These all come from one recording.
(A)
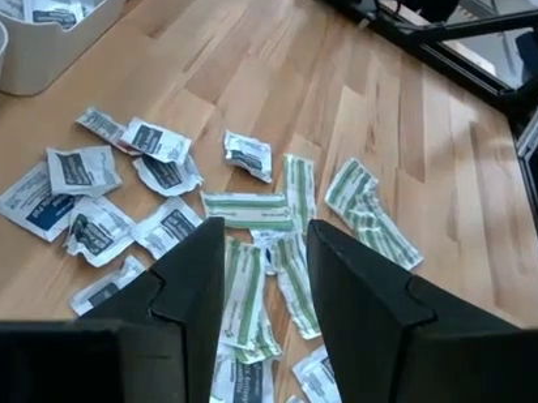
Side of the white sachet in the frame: left.
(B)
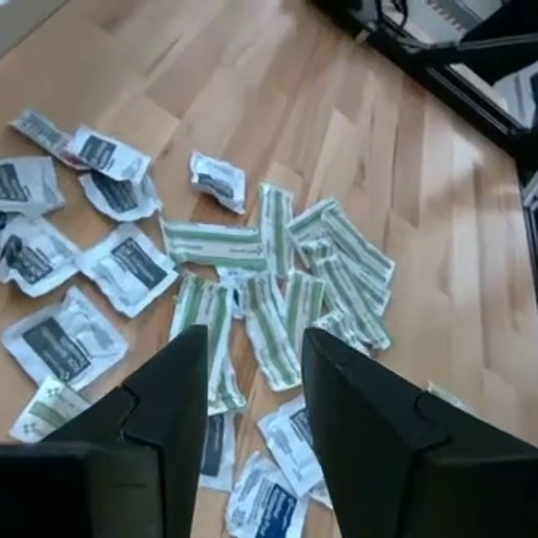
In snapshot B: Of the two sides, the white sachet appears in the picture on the left.
